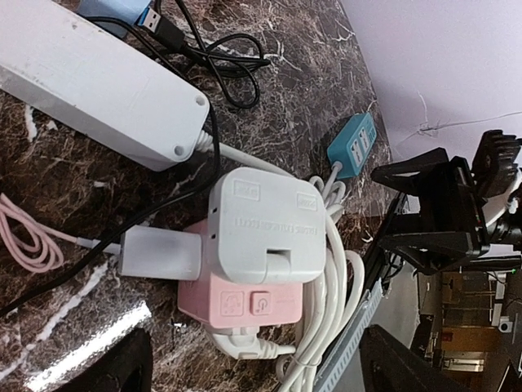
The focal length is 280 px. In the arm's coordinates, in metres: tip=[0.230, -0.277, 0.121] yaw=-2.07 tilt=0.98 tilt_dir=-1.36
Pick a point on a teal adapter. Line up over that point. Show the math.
Teal adapter: pixel (351, 147)
Spot straight below the gripper: (134, 297)
Offset right in the picture ~ 0.273 m
Offset up in the picture ~ 0.160 m
Picture right, in the arm's axes = (cos(yaw), sin(yaw)) = (cos(-2.07), sin(-2.07)) = (-0.479, -0.878)
Picture up, in the arm's axes = (-sin(yaw), cos(yaw)) = (0.878, -0.479)
Move = offset right * picture right + offset up * picture up = 0.273 * (-0.479, -0.878) + 0.160 * (0.878, -0.479) = (0.010, -0.316) m
Target = tip + move = (0.230, -0.277) + (0.010, -0.316) = (0.240, -0.593) m
Distance to move = sqrt(0.010**2 + (-0.316)**2) = 0.316 m
Lined up before moving (within 0.02 m)? 0.316 >= 0.02, so no
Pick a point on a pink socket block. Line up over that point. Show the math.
Pink socket block: pixel (218, 302)
Spot straight below the gripper: (134, 297)
Offset right in the picture ~ 0.014 m
Offset up in the picture ~ 0.009 m
Picture right, in the arm's axes = (cos(yaw), sin(yaw)) = (cos(-2.07), sin(-2.07)) = (-0.479, -0.878)
Picture up, in the arm's axes = (-sin(yaw), cos(yaw)) = (0.878, -0.479)
Move = offset right * picture right + offset up * picture up = 0.014 * (-0.479, -0.878) + 0.009 * (0.878, -0.479) = (0.001, -0.017) m
Target = tip + move = (0.230, -0.277) + (0.001, -0.017) = (0.231, -0.294) m
Distance to move = sqrt(0.001**2 + (-0.017)**2) = 0.017 m
Lined up before moving (within 0.02 m)? 0.017 < 0.02, so yes
